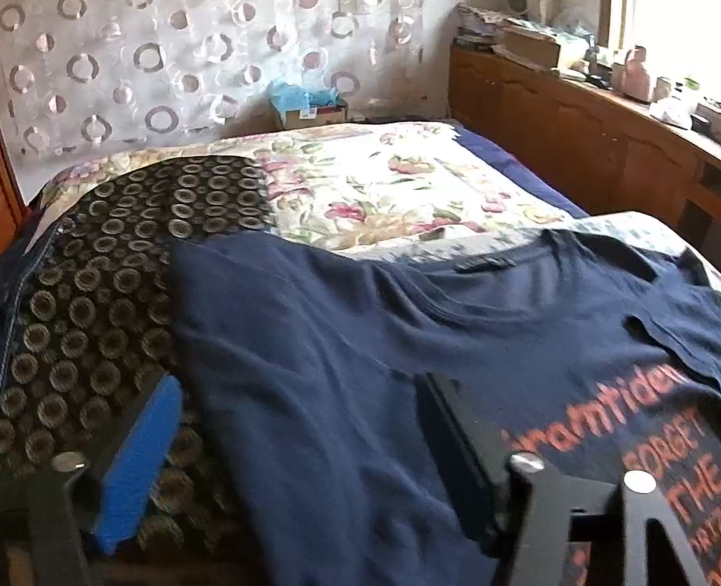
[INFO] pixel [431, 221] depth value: 36 inches
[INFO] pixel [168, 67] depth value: 60 inches
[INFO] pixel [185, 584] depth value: 4 inches
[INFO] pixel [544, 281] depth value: 13 inches
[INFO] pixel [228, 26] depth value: 60 inches
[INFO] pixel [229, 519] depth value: 5 inches
